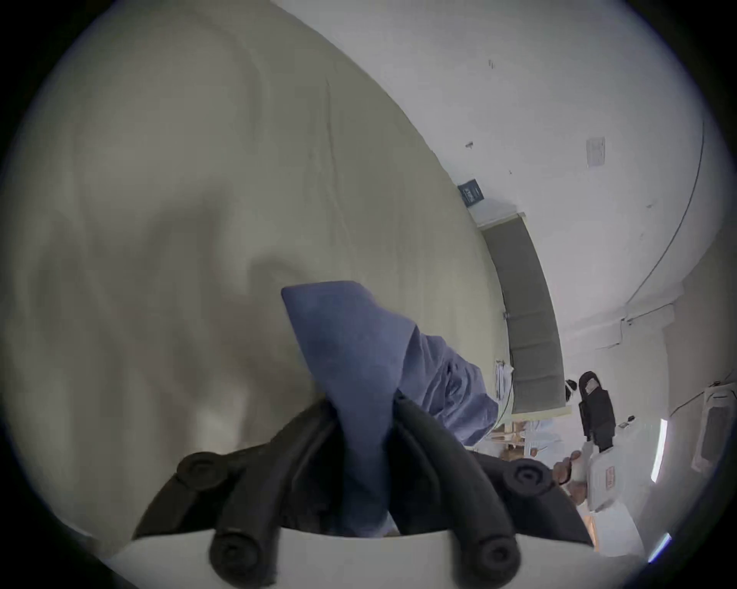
Which has the larger depth value, the point at 341,205 or the point at 489,292?
1. the point at 341,205
2. the point at 489,292
Answer: 2
distance from camera to the point at 187,306?
1. 102 mm
2. 28 mm
3. 54 mm
4. 192 mm
Answer: 1
So how far away from us is the point at 465,114 in this picture?
1. 1225 mm
2. 2148 mm
3. 699 mm
Answer: 3
Is the point at 195,292 or the point at 250,203 the nearer one?
1. the point at 195,292
2. the point at 250,203
Answer: 1
what depth is the point at 329,249 at
1. 469 mm
2. 211 mm
3. 314 mm
4. 699 mm
Answer: 2
